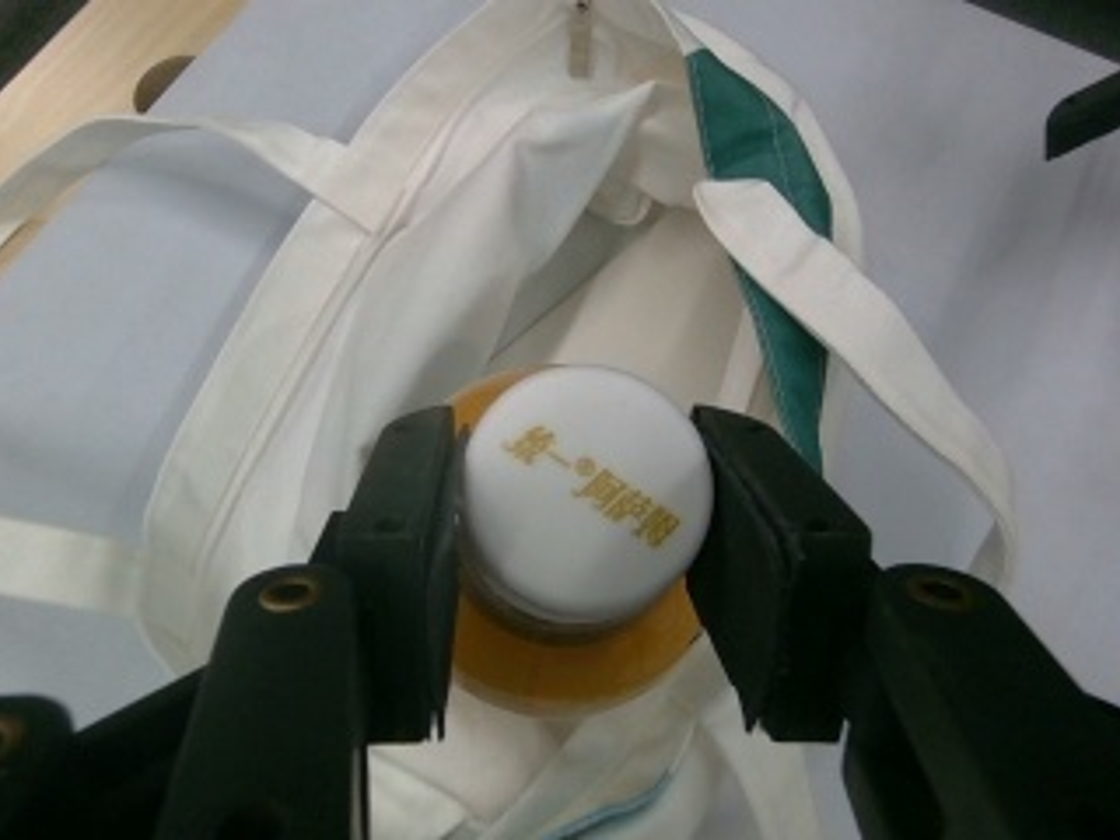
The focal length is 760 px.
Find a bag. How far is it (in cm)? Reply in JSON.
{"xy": [586, 155], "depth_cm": 26.9}
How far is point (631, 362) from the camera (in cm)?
32.5
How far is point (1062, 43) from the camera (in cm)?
37.3
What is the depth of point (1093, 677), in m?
0.291
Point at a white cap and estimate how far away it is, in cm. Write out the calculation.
Location: (586, 456)
Endpoints: (589, 369), (589, 624)
Span in pixels = 624 - 369 = 255 px
Real span ≈ 3.2 cm
Depth = focal length × real span / span in pixels = 760 × 3.2 / 255 = 9.5 cm
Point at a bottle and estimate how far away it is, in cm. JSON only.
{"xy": [586, 505], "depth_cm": 9.1}
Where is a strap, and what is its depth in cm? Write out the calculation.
Location: (792, 260)
Endpoints: (737, 183), (1014, 539)
Span in pixels = √((1014 - 737)² + (539 - 183)²) = 451 px
Real span ≈ 13.5 cm
Depth = focal length × real span / span in pixels = 760 × 13.5 / 451 = 22.7 cm
